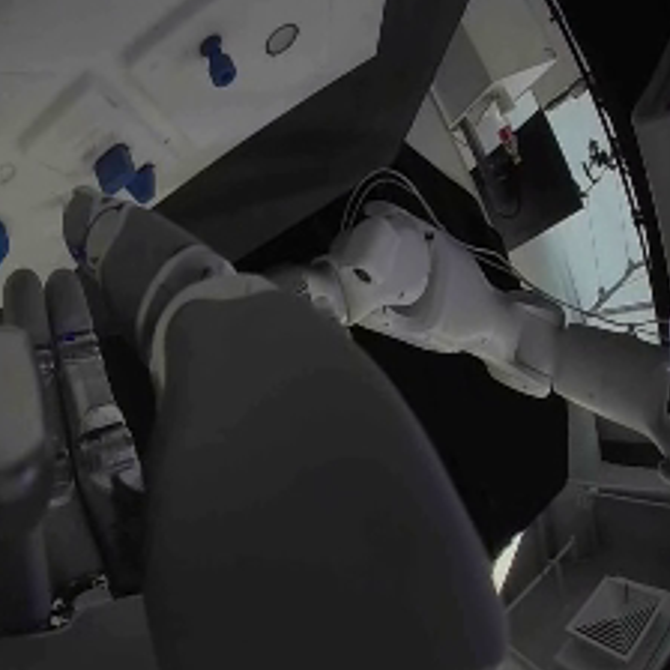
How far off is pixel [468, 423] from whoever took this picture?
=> It's 1442 millimetres away.
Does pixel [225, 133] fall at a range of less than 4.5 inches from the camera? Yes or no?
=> no
